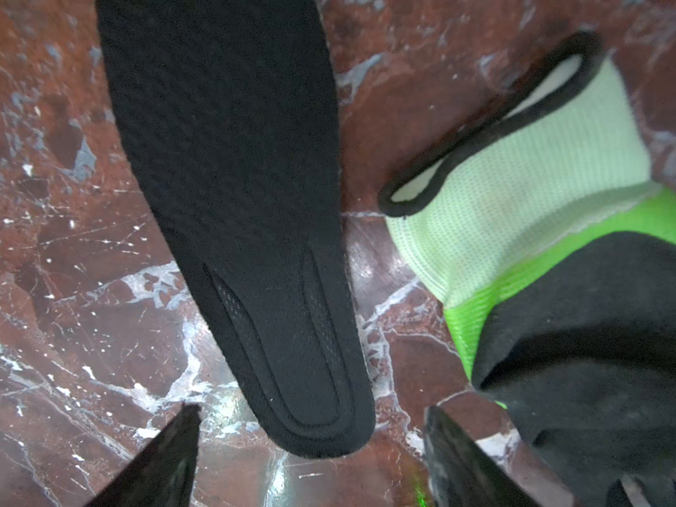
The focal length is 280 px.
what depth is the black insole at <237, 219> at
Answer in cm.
Around 10.9 cm.
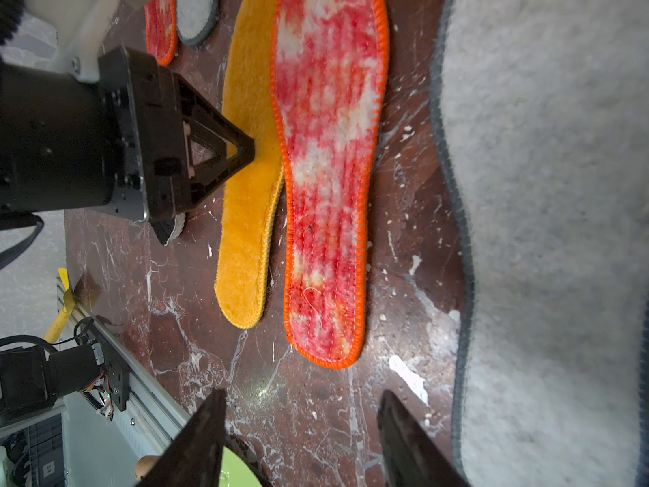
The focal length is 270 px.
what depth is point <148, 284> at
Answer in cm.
Around 32.3 cm.
